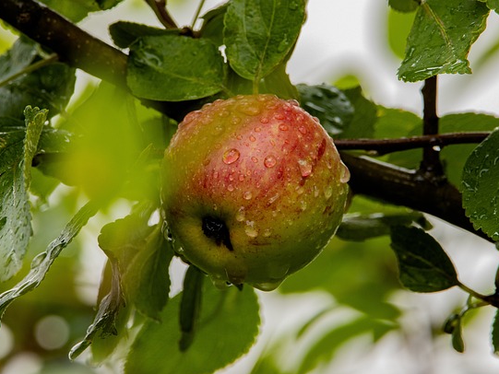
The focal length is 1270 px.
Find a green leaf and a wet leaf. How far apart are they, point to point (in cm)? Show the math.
Green leaf: at (12, 87), depth ≈ 52.3 cm
Wet leaf: at (421, 261), depth ≈ 50.3 cm
Gap in the image plane ≈ 18.0 cm
Depth gap = 52.3 − 50.3 = 2.0 cm
Total distance = √(gap in the image plane² + depth gap²) = √(18.0² + 2.0²) = 18.1 cm
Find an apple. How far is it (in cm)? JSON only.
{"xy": [252, 190], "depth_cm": 42.1}
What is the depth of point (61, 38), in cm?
48.2
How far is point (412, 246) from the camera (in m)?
0.507
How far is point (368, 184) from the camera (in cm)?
49.0
